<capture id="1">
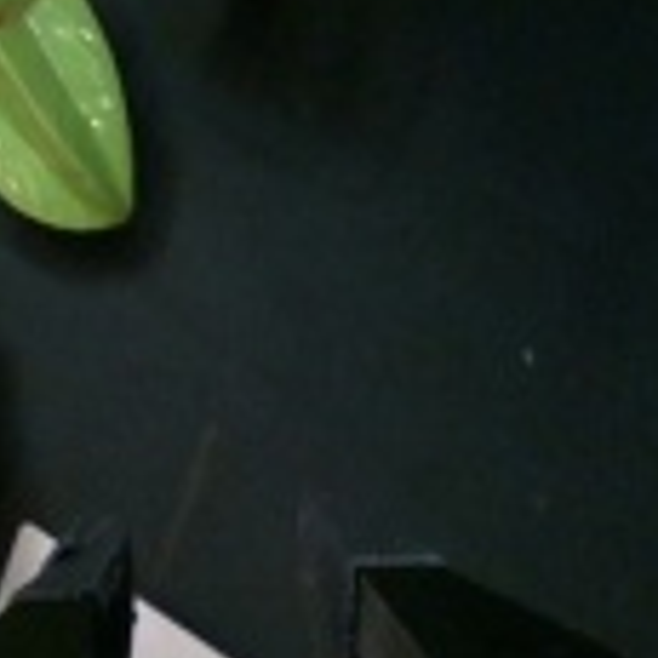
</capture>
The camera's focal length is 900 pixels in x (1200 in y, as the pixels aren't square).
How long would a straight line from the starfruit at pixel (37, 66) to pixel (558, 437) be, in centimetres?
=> 16.3
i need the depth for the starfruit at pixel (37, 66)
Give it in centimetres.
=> 24.1
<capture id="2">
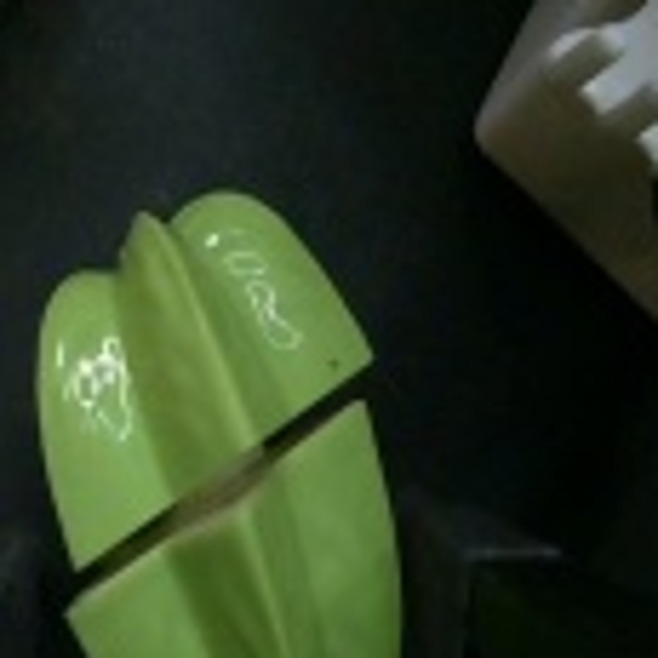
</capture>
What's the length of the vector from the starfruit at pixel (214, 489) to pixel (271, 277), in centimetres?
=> 2.8
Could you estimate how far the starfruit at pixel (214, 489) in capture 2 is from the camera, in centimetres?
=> 12.1
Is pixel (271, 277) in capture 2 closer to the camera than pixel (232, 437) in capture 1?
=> yes
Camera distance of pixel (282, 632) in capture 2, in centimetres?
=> 12.1
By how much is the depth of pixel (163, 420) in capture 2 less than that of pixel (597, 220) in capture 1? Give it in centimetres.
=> 14.6
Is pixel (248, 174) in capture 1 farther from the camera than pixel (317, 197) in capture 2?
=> yes
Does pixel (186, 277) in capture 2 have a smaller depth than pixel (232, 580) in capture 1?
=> yes
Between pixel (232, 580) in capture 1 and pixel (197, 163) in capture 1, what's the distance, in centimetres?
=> 9.4
